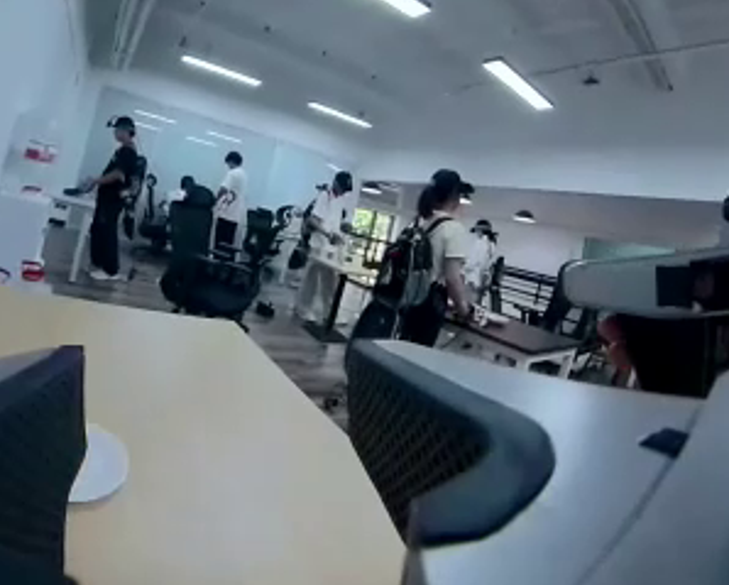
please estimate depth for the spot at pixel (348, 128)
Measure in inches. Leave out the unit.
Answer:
197.3
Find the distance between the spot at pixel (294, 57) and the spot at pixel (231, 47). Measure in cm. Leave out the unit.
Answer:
92.3
